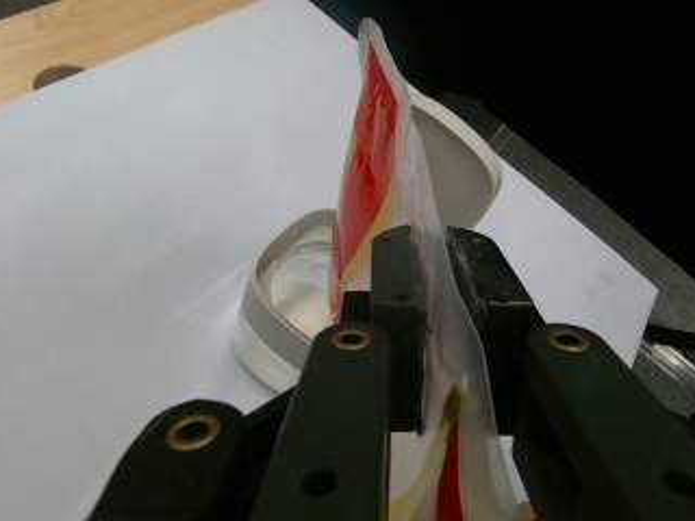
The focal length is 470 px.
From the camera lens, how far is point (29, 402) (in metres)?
0.270

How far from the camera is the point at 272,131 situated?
40.9 centimetres

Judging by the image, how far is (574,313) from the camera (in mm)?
412

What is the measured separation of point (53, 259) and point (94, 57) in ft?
0.684

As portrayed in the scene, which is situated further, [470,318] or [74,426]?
[74,426]

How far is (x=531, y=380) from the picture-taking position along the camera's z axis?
7.0cm

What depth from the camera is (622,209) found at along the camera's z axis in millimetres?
1213

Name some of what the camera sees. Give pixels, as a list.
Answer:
- round white tub (285, 298)

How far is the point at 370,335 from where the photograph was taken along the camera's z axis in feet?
0.249

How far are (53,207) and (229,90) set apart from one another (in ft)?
0.563

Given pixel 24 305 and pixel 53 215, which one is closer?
pixel 24 305

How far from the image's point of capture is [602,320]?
41.8 centimetres

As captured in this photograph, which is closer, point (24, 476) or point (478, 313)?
point (478, 313)

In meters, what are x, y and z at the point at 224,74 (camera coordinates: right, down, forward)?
(-0.107, -0.164, 0.423)

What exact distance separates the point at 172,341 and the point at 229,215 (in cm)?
10.3

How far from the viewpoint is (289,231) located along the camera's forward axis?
25.5 centimetres

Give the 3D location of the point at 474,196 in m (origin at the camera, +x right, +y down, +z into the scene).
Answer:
(0.061, -0.031, 0.223)

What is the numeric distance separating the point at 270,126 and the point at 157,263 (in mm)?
157
